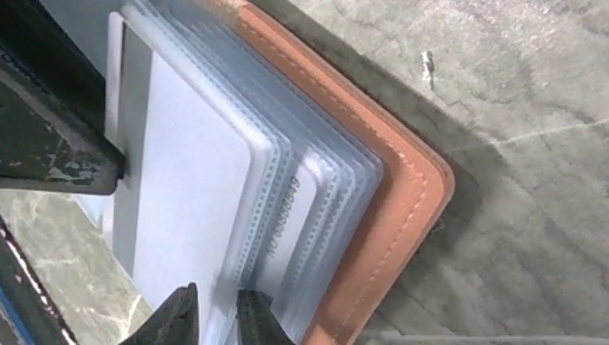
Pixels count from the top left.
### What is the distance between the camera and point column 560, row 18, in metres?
0.098

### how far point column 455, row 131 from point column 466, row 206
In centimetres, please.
1.5

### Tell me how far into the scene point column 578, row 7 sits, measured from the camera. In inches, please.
3.8

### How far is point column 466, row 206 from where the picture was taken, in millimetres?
119

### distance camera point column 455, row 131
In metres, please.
0.116

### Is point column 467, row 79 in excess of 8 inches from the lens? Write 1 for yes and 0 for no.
0

